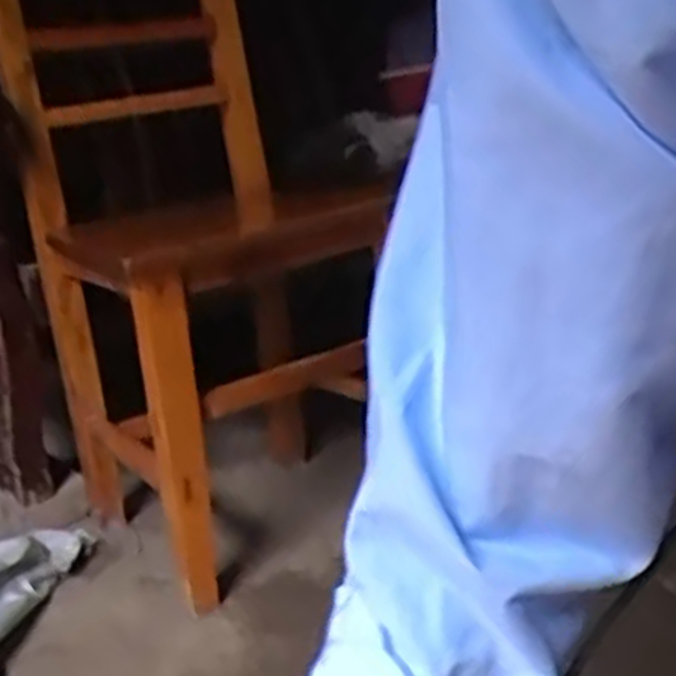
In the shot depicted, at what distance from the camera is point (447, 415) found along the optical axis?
1.228ft

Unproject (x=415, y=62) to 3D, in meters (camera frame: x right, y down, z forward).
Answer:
(0.152, -0.549, 2.069)

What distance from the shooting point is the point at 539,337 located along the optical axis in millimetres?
311

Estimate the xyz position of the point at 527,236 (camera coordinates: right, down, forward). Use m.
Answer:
(0.054, -0.029, 0.296)

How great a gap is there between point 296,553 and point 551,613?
712mm

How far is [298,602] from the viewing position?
3.271ft

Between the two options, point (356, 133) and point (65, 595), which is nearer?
point (65, 595)

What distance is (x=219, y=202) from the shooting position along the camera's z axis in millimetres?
1375

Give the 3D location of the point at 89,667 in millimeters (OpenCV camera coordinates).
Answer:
(-241, 321, 933)

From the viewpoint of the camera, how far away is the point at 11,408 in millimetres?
1175

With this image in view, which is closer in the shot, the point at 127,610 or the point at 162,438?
the point at 162,438

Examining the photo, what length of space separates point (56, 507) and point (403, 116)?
1.061 m

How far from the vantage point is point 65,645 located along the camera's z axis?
0.973 m

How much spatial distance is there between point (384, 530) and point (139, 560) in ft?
2.727

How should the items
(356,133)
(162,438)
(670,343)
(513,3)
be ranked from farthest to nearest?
1. (356,133)
2. (162,438)
3. (670,343)
4. (513,3)

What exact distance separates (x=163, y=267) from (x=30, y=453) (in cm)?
42.7

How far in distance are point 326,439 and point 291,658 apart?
0.510m

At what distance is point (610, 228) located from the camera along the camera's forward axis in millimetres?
281

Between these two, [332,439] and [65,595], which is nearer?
[65,595]

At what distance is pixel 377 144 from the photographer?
6.010ft

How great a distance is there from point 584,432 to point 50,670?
75.3 cm

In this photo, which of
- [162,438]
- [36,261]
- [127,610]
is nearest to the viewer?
[162,438]

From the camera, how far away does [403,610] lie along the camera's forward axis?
1.293 feet
